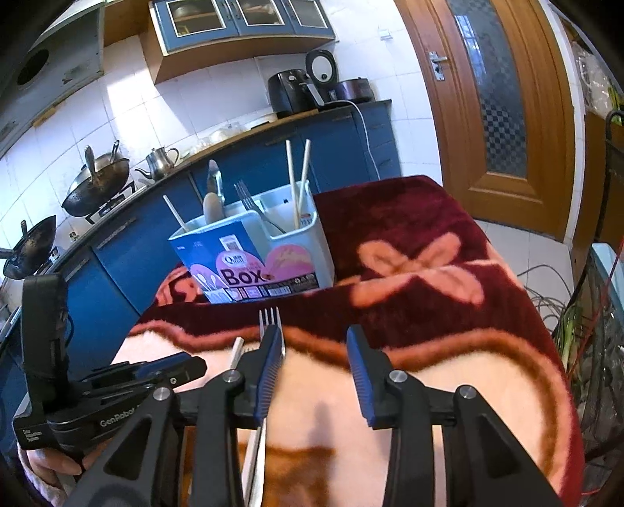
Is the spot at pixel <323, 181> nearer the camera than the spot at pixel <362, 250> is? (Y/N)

N

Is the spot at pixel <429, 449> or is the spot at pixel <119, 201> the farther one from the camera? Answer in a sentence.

The spot at pixel <119, 201> is further away.

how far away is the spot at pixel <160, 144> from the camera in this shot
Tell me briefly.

Approximately 34.4 inches.

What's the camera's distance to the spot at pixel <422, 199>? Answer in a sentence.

That's 14.3 inches.

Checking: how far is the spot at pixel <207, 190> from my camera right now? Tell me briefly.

10.9 inches from the camera.

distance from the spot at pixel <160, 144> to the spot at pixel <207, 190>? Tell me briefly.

Approximately 39.2 inches.

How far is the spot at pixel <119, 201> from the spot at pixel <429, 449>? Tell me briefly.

Roughly 39.6 inches.

